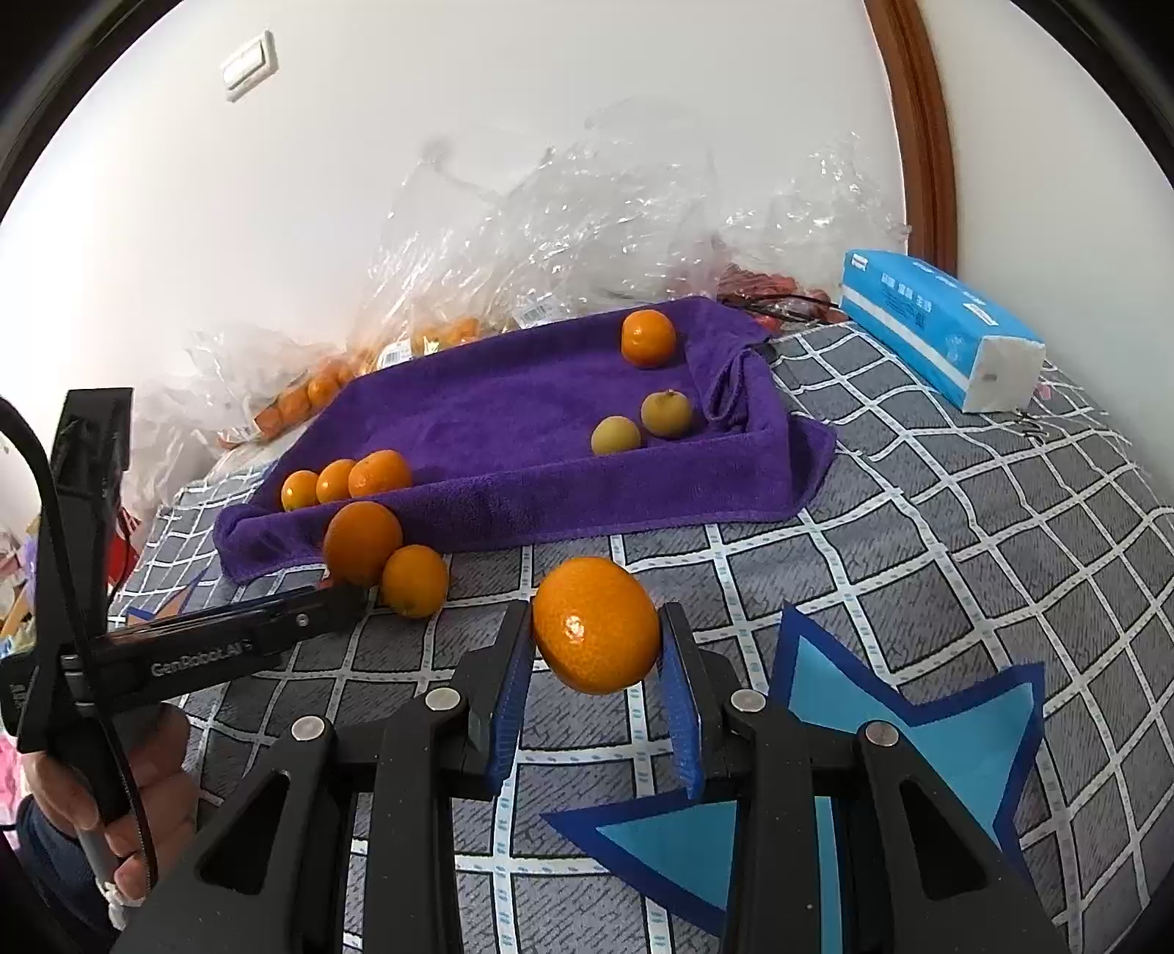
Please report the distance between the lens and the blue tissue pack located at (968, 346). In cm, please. ~17.9 centimeters
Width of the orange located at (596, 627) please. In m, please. ~0.029 meters
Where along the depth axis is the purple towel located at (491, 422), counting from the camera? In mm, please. ~305 millimeters
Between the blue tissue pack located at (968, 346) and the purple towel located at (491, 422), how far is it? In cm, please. ~31.1 centimeters
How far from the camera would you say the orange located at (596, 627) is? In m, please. ~0.101 meters
